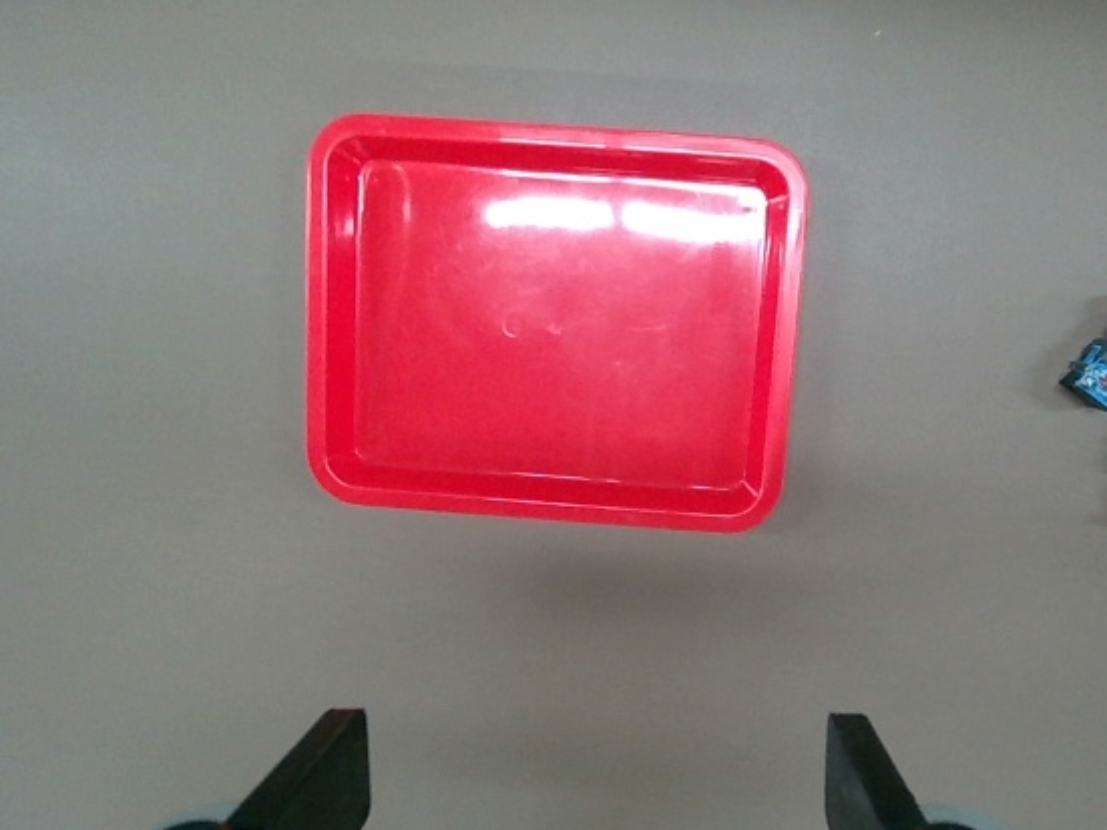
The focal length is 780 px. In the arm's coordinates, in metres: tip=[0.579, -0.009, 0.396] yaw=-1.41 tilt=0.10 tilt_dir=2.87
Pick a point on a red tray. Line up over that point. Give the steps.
Red tray: pixel (551, 310)
Where the gripper would land: (657, 422)
Offset right in the picture ≈ -0.073 m
Offset up in the picture ≈ 0.081 m
Picture right, in the arm's axes = (cos(yaw), sin(yaw)) = (cos(-1.41), sin(-1.41)) = (0.160, -0.987)
Picture up, in the arm's axes = (-sin(yaw), cos(yaw)) = (0.987, 0.160)
Move = offset right × picture right + offset up × picture up = -0.073 × (0.160, -0.987) + 0.081 × (0.987, 0.160) = (0.068, 0.085) m
New position = tip + move = (0.579, -0.009) + (0.068, 0.085) = (0.647, 0.076) m
Distance to move = √(0.068² + 0.085²) = 0.109 m
Lined up before the move (within 0.02 m)? 0.109 ≥ 0.02, so no
